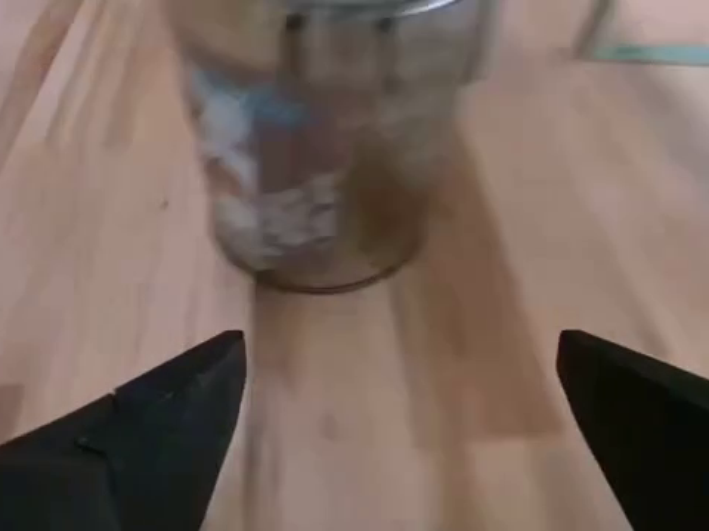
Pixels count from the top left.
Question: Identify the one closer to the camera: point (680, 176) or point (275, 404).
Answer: Going with point (275, 404).

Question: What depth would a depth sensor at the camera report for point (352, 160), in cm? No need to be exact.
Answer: Depth: 11 centimetres.

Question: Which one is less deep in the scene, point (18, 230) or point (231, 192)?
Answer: I'd say point (231, 192).

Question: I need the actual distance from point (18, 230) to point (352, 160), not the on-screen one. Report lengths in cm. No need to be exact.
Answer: Best guess: 12 centimetres.

